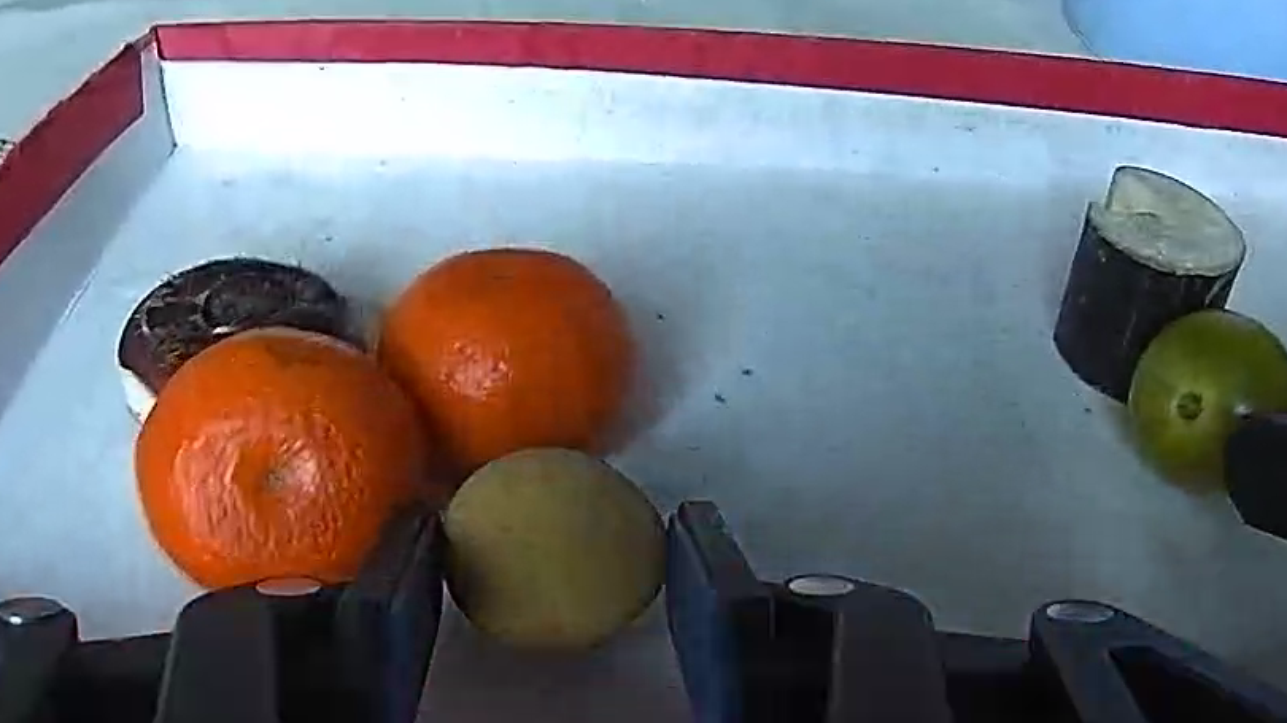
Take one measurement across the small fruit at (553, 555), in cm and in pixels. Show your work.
Physical size ≈ 2.5 cm
Opposite edges: (553, 448), (553, 649)
Size in the image = 649 - 448 = 201 px
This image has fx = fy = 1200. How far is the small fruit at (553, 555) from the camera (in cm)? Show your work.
Depth = focal length · physical size / size in the image = 1200 · 2.5 / 201 = 14.9 cm
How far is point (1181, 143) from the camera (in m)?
0.275
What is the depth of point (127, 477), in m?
0.205
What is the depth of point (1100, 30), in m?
0.365
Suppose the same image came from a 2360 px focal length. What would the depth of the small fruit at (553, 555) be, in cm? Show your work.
Depth = focal length · physical size / size in the image = 2360 · 2.5 / 201 = 29.4 cm
